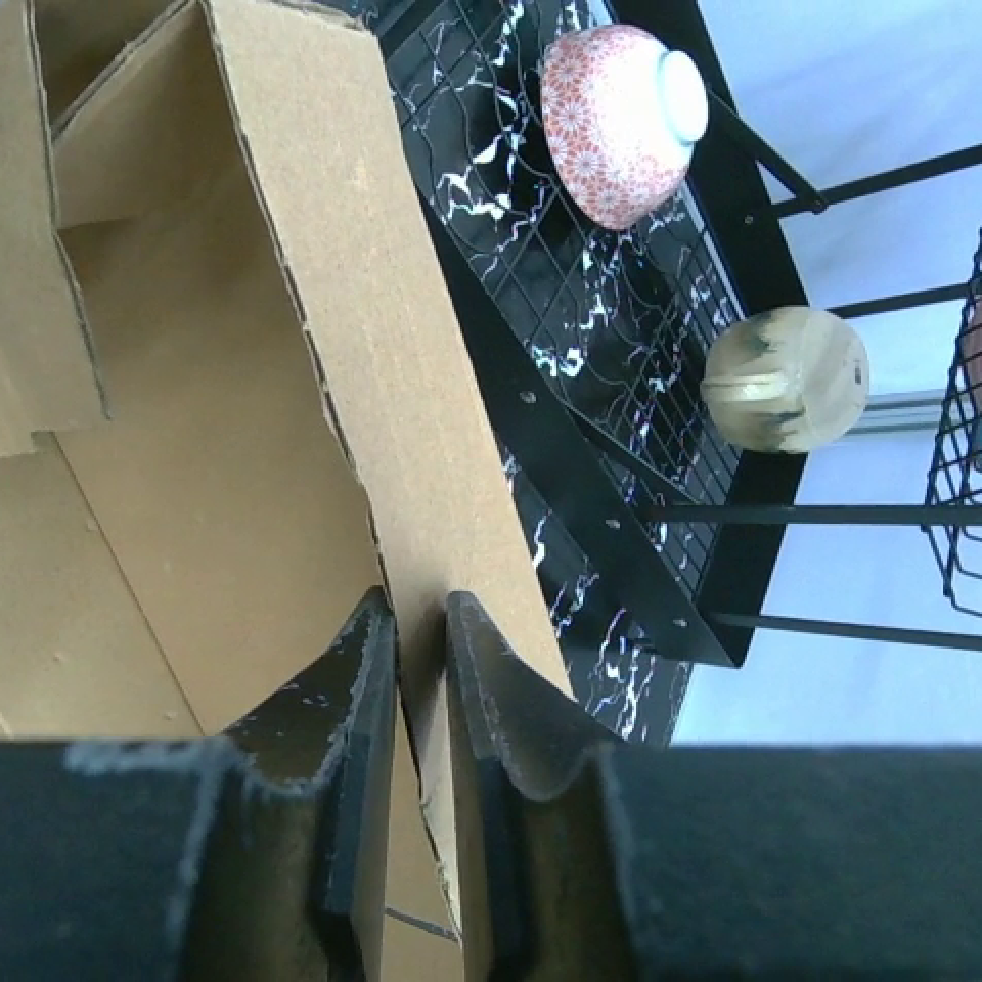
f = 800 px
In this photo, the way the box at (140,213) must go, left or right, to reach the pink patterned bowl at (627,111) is right.
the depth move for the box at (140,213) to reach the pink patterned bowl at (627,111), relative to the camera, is farther
